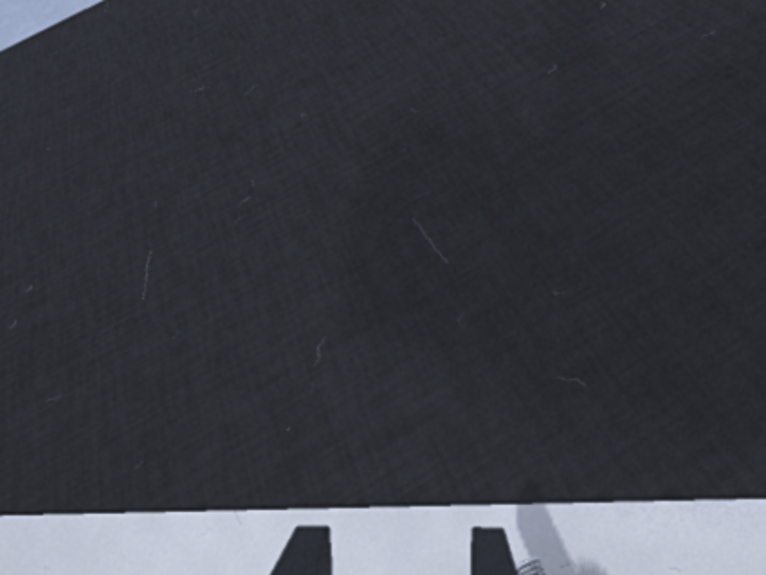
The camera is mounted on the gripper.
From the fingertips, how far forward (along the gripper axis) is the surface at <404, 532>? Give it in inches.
2.4 inches more.
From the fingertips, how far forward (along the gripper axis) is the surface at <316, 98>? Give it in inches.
9.9 inches more.
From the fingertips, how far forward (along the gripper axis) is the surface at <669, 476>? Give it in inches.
2.3 inches more.
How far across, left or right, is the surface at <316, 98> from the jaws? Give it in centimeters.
Roughly 6.2 centimeters to the left.
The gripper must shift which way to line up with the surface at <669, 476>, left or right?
Right.
